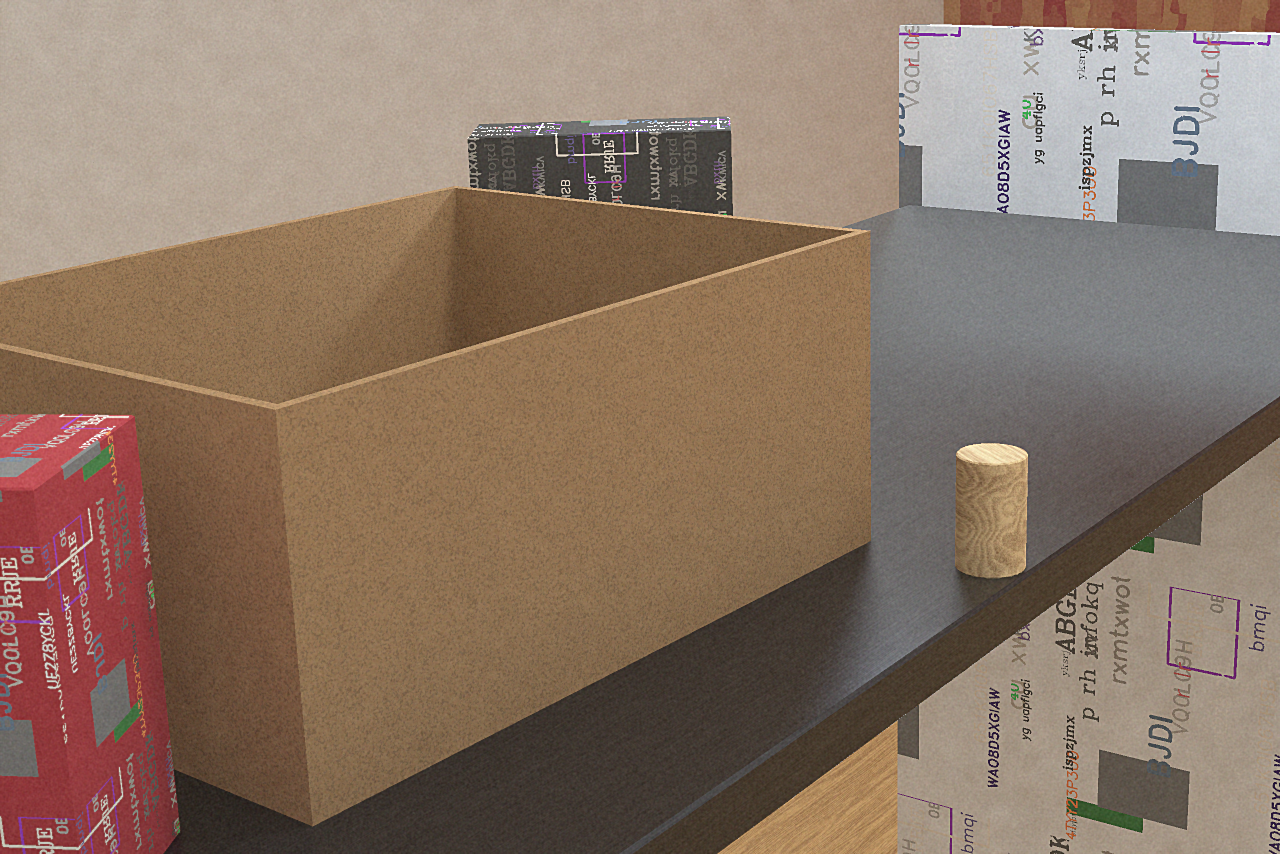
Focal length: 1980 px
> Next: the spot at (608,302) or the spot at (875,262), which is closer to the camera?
the spot at (608,302)
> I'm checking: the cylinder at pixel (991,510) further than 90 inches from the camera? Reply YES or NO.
NO
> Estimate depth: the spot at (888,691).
approximately 35.7 inches
